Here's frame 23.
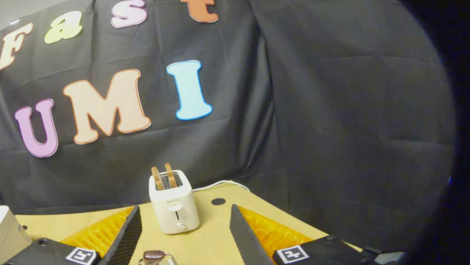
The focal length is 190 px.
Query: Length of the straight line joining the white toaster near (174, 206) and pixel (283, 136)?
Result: 27.9 inches
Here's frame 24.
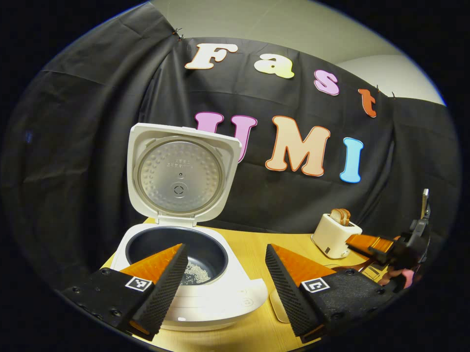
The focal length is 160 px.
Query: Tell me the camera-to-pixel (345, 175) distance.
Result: 28.3 inches
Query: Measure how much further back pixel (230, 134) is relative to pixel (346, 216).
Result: 8.7 inches
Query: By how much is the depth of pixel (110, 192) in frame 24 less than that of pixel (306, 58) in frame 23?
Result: 9.2 inches
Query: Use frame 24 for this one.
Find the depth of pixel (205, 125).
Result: 28.9 inches
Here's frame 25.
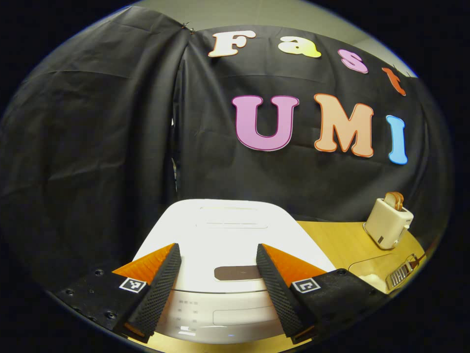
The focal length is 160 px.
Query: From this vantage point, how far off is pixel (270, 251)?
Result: 5.0 inches
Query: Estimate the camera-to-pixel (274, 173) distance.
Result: 27.5 inches
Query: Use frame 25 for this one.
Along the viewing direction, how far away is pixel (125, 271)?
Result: 2.7 inches
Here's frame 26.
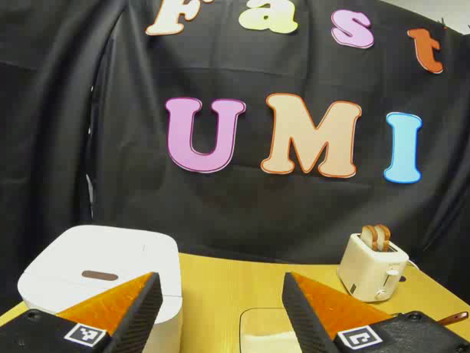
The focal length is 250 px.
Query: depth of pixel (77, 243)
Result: 13.9 inches
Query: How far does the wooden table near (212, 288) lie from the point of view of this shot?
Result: 22.3 inches
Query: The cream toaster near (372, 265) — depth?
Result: 18.8 inches
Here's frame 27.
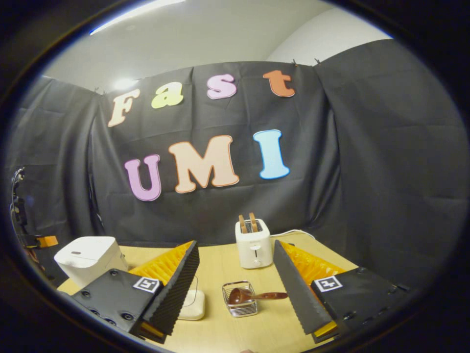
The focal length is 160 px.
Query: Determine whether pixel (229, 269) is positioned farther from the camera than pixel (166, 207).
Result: no
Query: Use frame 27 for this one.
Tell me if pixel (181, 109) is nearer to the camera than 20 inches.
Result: no
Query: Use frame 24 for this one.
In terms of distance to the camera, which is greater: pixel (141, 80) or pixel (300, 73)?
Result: pixel (300, 73)
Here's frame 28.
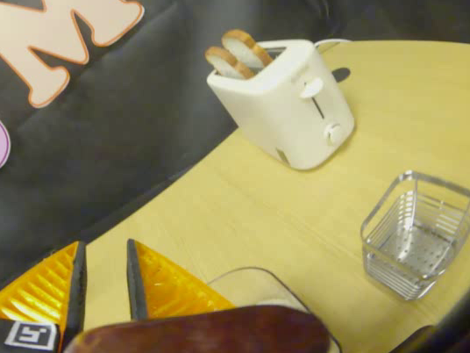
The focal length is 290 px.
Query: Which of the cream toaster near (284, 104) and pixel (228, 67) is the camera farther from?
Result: pixel (228, 67)
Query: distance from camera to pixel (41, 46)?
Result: 17.2 inches
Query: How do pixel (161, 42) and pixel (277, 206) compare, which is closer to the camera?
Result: pixel (277, 206)
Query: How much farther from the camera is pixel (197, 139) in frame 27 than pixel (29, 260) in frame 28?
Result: 9.5 inches
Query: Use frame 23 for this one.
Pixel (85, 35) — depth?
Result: 20.7 inches
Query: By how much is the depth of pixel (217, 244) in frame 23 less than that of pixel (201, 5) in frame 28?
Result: 4.8 inches
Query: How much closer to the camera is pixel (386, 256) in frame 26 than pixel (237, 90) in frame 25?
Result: 7.7 inches
